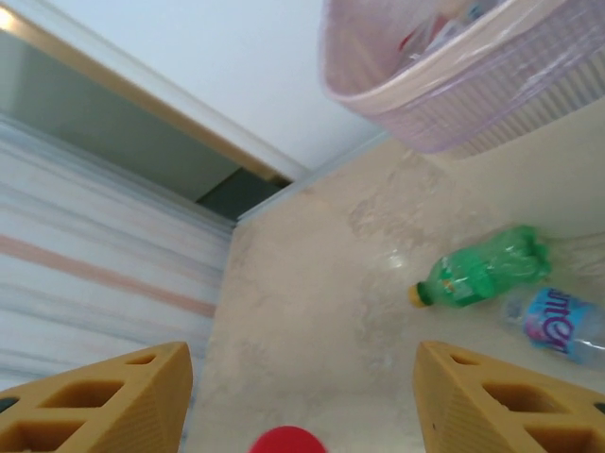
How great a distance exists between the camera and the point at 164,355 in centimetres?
8.1

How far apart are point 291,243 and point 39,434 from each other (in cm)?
74.1

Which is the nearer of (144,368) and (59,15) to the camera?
(144,368)

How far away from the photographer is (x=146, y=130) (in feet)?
9.837

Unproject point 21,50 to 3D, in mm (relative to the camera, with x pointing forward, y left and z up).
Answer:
(2435, 1838, 1147)

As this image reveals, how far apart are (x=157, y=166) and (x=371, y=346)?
328.6 cm

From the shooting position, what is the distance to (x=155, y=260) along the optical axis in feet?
3.125

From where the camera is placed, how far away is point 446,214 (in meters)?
0.523

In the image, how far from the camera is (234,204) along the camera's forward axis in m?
3.168

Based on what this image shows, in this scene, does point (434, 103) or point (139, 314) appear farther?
point (139, 314)

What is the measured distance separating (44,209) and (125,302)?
0.274m

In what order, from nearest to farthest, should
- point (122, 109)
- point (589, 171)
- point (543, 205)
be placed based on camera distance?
point (589, 171) → point (543, 205) → point (122, 109)

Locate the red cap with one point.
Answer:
[285, 441]

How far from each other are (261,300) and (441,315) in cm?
42.9

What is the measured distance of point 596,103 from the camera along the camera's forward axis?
8.90 inches

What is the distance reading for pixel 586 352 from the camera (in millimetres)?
299

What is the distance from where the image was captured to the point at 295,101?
2.558 ft

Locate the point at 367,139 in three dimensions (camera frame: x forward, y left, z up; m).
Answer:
(0.744, -0.134, 0.170)

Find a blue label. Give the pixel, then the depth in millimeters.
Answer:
(558,326), 305 millimeters
